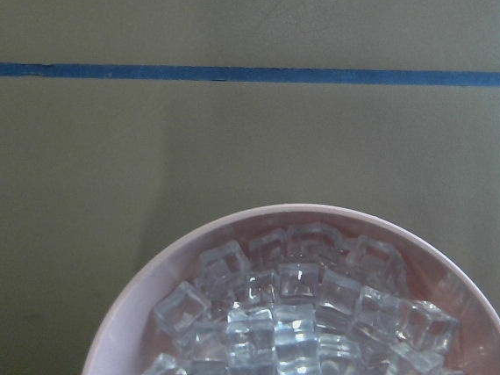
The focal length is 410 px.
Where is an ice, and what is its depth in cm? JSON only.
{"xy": [339, 291], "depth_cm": 22.4}
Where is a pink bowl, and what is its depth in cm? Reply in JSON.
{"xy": [127, 342], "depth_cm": 20.9}
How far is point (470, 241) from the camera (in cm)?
27.7
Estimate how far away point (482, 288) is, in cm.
27.6
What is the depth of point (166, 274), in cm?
20.9
